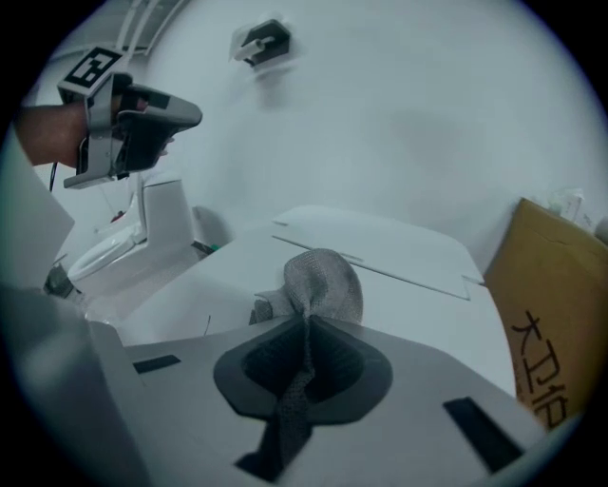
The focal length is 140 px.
(1) am i right that point (183, 158) is further from camera than point (419, 268)
(1) Yes
(2) No
Solution: 1
(2) Given point (282, 129) and point (210, 248), return the one closer to the camera.
(1) point (210, 248)
(2) point (282, 129)
Solution: 2
(3) So how far is point (318, 171) from point (296, 141)?
(1) 128 mm
(2) 252 mm
Solution: 1
(4) Compute the depth of point (296, 141) in camera coordinates.
(1) 843 mm
(2) 411 mm
Solution: 2
(5) Which one is closer up, point (317, 229) or point (318, 171)?
(1) point (317, 229)
(2) point (318, 171)
Solution: 1
